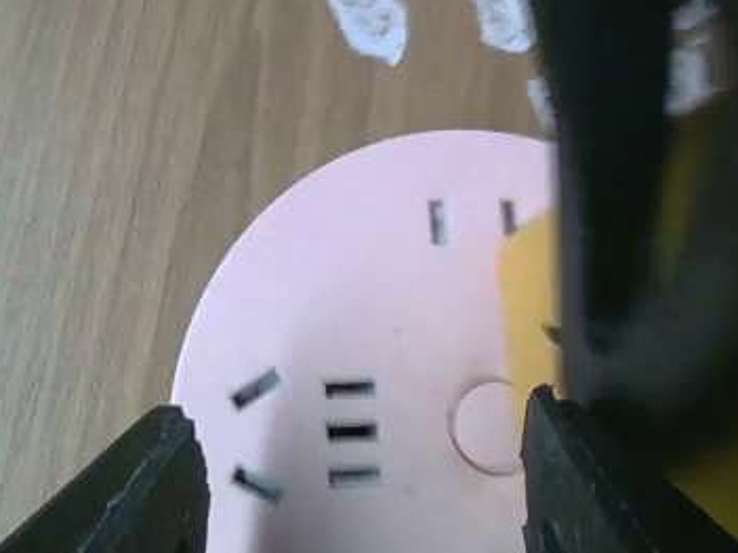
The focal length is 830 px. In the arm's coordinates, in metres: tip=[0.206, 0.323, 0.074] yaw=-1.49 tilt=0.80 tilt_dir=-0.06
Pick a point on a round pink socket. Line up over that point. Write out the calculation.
Round pink socket: pixel (343, 369)
Spot straight below the gripper: (341, 450)
Error right in the image ≈ 0.000 m
Error up in the image ≈ 0.012 m
Image right, in the arm's axes = (cos(yaw), sin(yaw)) = (cos(-1.49), sin(-1.49)) = (0.081, -0.997)
Image up, in the arm's axes = (-sin(yaw), cos(yaw)) = (0.997, 0.081)
Move = error right × image right + error up × image up = 0.000 × (0.081, -0.997) + 0.012 × (0.997, 0.081) = (0.012, 0.001) m
Goal = tip + move = (0.206, 0.323) + (0.012, 0.001) = (0.218, 0.324) m
Distance to move = √(0.012² + 0.001²) = 0.012 m
Lined up before moving (within 0.02 m)? 0.012 < 0.02, so yes
